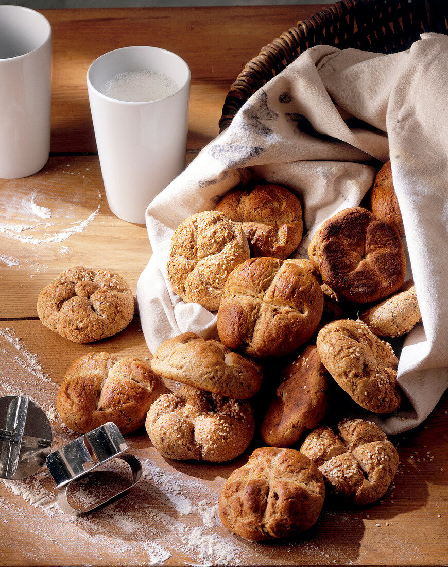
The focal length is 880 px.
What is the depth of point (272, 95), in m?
0.686
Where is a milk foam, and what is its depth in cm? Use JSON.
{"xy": [139, 86], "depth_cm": 70.8}
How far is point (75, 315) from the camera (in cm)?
65.4
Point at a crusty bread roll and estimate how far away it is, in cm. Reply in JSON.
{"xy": [208, 367], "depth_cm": 57.5}
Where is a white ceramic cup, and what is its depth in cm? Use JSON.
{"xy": [139, 129], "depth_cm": 67.8}
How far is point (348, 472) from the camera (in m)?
0.562
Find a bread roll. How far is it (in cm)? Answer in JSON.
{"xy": [107, 392], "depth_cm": 60.6}
